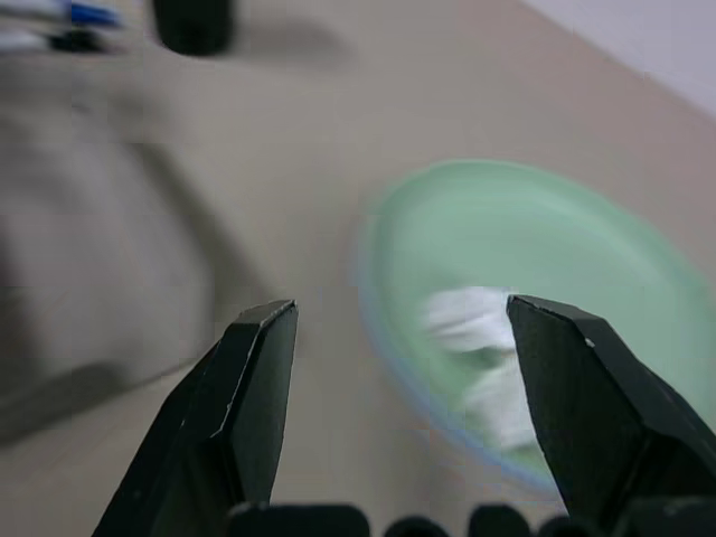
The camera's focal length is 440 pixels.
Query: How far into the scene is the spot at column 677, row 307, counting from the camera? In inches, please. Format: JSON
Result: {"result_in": 9}
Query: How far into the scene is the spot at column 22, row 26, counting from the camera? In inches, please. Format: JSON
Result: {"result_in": 9}
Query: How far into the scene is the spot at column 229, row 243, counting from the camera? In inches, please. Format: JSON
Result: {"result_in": 8}
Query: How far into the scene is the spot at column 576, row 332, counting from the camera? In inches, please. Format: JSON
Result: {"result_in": 3}
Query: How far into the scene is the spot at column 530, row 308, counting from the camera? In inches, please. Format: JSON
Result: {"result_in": 4}
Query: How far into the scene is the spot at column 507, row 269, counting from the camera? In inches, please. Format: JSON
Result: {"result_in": 9}
